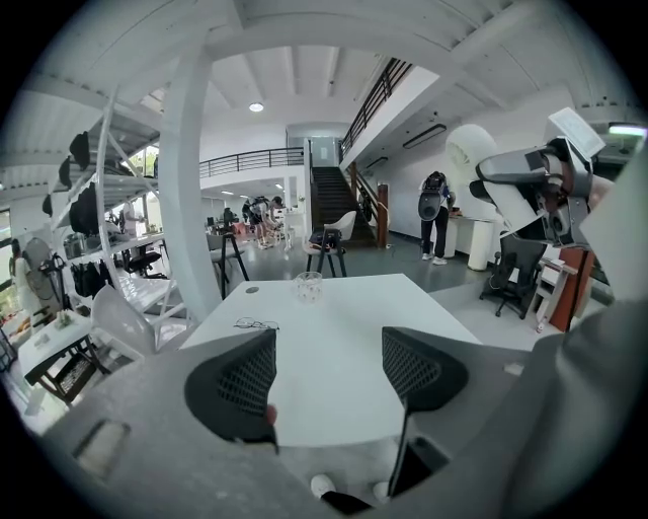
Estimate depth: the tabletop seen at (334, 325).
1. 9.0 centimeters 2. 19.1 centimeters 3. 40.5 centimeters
3
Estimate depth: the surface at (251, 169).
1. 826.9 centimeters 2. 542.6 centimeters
2
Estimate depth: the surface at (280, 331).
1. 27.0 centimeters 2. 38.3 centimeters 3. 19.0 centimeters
2
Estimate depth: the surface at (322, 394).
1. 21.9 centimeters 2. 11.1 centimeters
1
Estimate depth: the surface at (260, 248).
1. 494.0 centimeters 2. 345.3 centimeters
2
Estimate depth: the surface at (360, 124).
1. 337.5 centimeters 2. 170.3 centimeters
1
